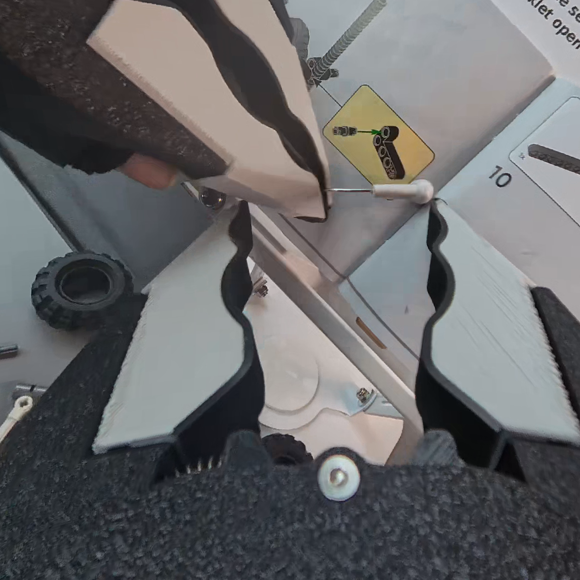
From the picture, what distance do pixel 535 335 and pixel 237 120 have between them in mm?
93

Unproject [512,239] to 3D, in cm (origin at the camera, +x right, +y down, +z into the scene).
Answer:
(9.2, -2.1, 13.9)

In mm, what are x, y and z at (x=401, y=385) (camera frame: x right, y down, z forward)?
(50, 40, 161)

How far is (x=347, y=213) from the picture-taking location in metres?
0.158

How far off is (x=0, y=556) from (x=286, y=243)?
0.417 ft

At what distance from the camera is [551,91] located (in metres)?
0.122

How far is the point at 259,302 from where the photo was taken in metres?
0.345

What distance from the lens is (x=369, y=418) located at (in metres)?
0.343

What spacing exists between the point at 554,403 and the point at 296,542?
48mm

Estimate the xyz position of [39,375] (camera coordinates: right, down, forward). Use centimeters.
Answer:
(-14.7, 4.8, 26.1)

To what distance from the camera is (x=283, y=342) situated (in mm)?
337

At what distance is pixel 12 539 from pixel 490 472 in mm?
65

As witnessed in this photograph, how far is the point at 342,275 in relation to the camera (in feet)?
0.546

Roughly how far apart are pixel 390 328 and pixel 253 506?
0.121 metres

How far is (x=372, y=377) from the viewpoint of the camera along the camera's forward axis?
164 mm

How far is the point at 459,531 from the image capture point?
49mm

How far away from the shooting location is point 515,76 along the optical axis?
0.125 m
